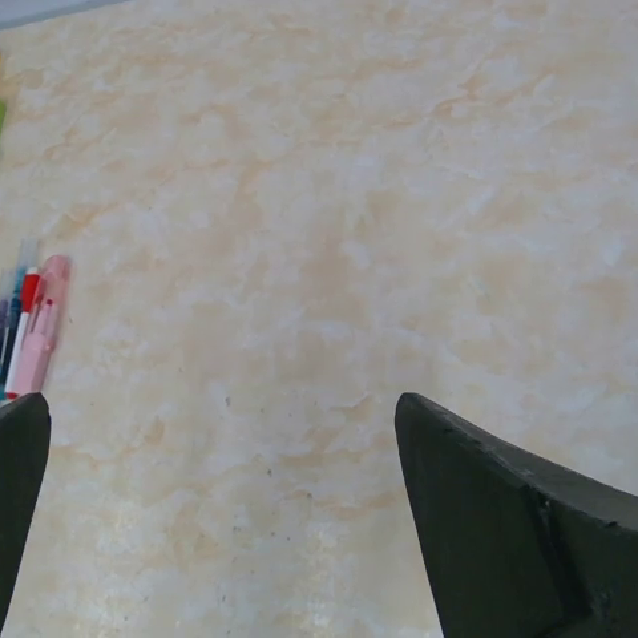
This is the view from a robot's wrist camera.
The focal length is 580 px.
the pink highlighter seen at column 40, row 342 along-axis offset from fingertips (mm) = 201
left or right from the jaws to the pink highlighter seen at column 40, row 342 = left
